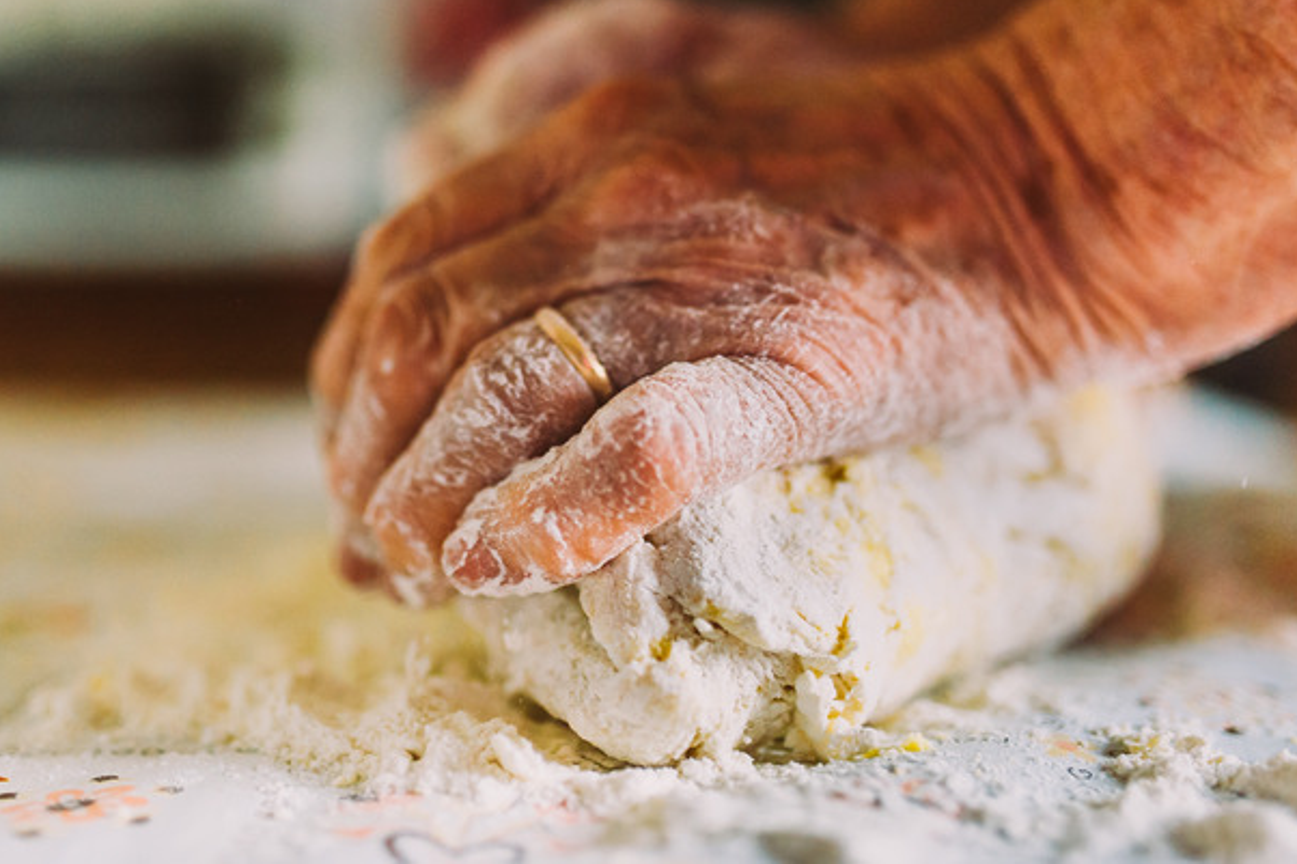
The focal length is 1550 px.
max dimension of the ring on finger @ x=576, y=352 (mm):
21
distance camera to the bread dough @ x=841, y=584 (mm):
288
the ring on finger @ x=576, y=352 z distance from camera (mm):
296
